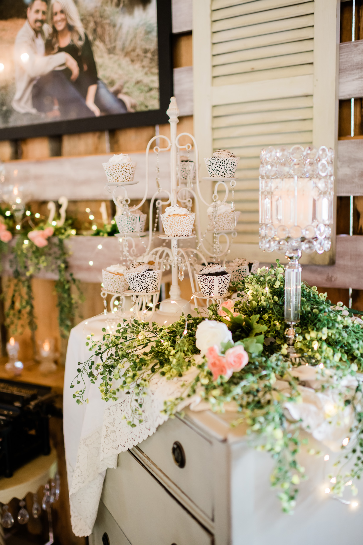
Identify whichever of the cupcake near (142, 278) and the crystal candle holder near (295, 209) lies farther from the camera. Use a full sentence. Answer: Between the cupcake near (142, 278) and the crystal candle holder near (295, 209), the one lying at greater depth is the cupcake.
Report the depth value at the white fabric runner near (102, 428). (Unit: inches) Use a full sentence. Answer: Along the camera's viewing axis, the white fabric runner near (102, 428) is 41.2 in out.
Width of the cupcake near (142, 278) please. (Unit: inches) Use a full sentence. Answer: The breadth of the cupcake near (142, 278) is about 2.6 in.
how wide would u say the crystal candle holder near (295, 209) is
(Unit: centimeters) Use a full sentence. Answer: The crystal candle holder near (295, 209) measures 12.3 cm across.
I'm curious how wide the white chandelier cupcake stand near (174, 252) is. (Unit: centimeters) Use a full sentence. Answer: The physical width of the white chandelier cupcake stand near (174, 252) comes out to 26.5 cm.
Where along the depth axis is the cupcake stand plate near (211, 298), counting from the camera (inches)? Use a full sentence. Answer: The range from the camera to the cupcake stand plate near (211, 298) is 45.0 in.
